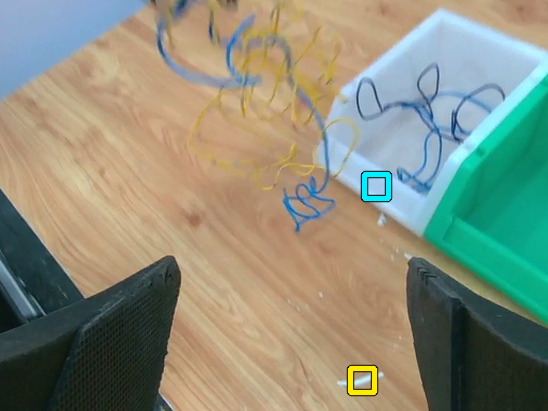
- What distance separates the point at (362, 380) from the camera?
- Roughly 33.1 centimetres.
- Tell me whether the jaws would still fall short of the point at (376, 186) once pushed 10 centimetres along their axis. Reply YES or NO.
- YES.
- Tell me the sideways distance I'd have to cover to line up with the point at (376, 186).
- Right: 5.8 centimetres.
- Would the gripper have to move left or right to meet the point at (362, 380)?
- Right.
